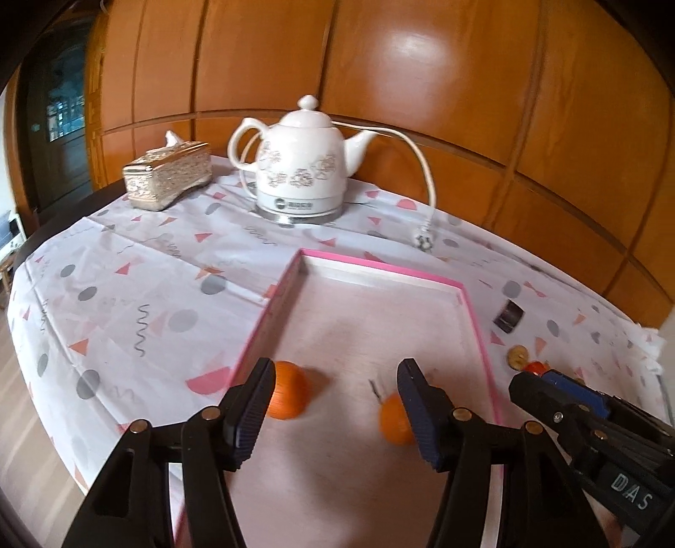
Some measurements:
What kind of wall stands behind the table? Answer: A curved wall of glossy brown wooden panels stands behind the table.
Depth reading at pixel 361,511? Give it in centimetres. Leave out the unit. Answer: 11.6
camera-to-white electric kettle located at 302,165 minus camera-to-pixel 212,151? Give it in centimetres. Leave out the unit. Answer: -23.0
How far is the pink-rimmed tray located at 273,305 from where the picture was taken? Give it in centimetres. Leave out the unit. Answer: 21.3
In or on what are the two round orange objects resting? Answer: In the shallow tray
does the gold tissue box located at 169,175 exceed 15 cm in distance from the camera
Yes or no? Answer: yes
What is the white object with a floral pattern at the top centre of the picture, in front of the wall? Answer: An electric kettle
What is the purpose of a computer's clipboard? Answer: It temporarily holds copied or cut data so that it can be pasted elsewhere.
